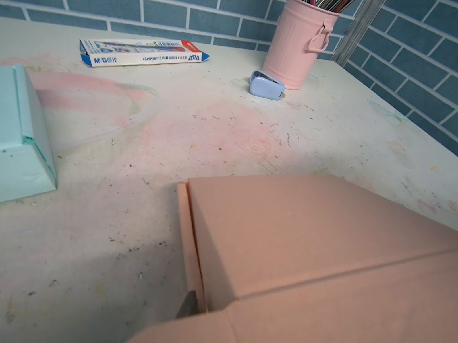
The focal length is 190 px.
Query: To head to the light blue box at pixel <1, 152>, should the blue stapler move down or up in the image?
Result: down
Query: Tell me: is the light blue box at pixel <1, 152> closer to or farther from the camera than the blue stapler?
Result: closer
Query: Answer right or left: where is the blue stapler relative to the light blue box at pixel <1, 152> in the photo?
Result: right
